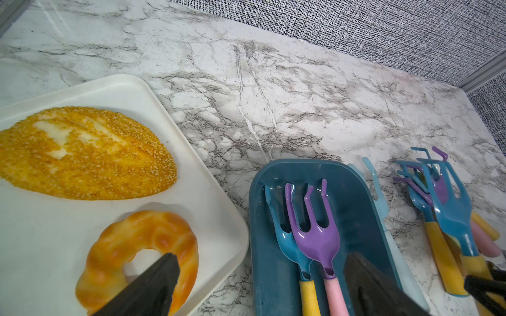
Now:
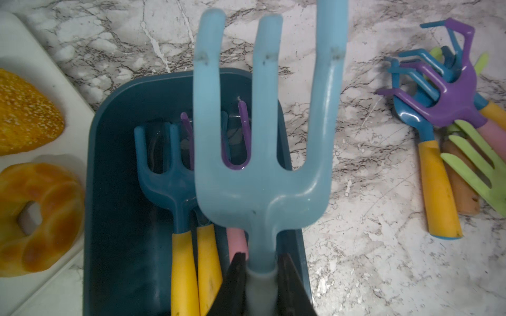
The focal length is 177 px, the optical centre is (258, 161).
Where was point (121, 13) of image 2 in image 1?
[223, 96]
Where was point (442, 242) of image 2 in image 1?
[455, 299]
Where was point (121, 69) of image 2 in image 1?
[223, 138]
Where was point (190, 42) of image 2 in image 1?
[274, 127]
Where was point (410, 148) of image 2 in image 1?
[421, 225]
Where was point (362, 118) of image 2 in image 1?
[390, 200]
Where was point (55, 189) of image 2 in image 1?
[183, 240]
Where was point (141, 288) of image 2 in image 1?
out of view
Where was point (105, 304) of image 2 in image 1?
out of view
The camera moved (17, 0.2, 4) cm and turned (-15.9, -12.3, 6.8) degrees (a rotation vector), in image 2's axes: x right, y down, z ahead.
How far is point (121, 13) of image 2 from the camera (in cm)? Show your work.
Same point in image 1: (223, 96)
Lens distortion: small, but non-square pixels can throw off triangulation
Depth by eye ≈ 23.7 cm
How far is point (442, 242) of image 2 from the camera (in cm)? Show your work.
Same point in image 1: (455, 299)
Lens distortion: small, but non-square pixels can throw off triangulation
Depth by eye ≈ 19.9 cm
